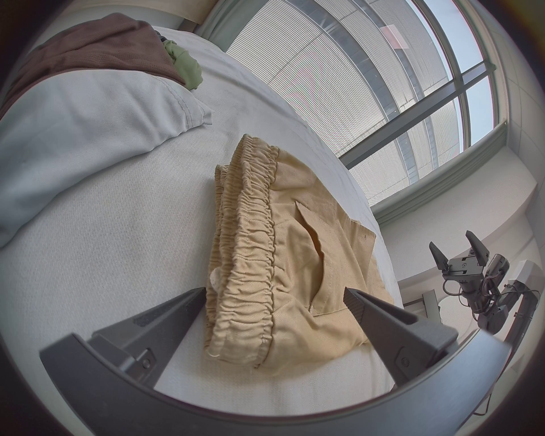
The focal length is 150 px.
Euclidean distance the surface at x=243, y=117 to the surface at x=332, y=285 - 0.300 m
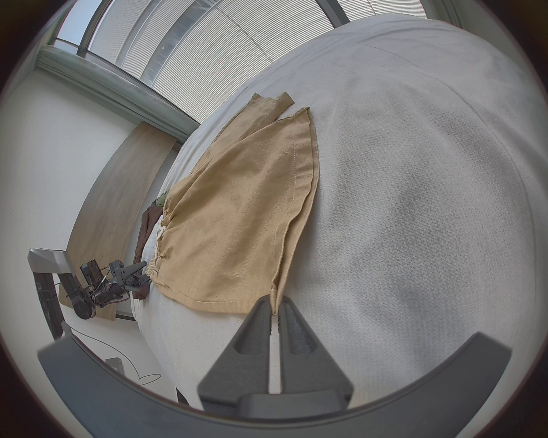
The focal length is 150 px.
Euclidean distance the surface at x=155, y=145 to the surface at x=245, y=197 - 1.397 m
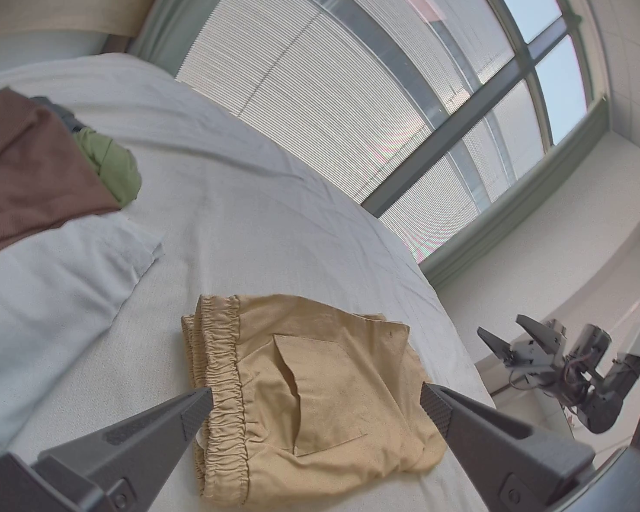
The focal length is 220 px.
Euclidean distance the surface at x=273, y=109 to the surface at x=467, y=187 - 1.399 m
